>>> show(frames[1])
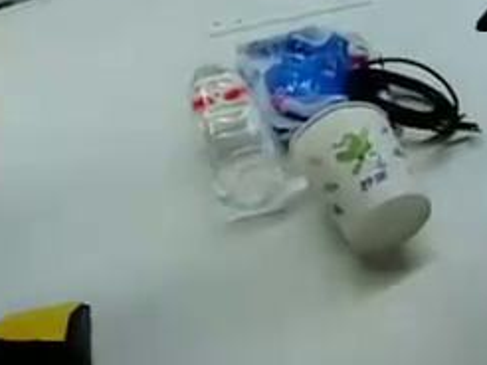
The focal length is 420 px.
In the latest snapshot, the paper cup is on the right.
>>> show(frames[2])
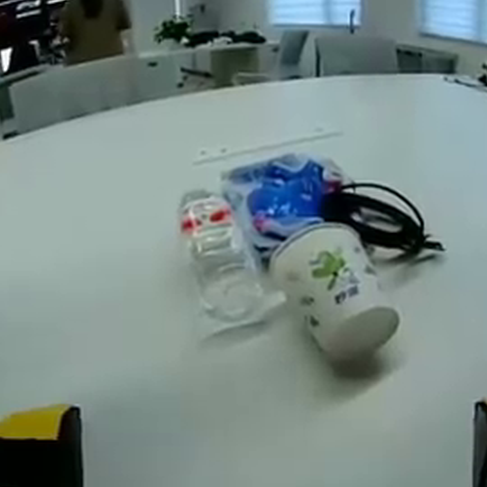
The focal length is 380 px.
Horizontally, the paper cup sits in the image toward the right.
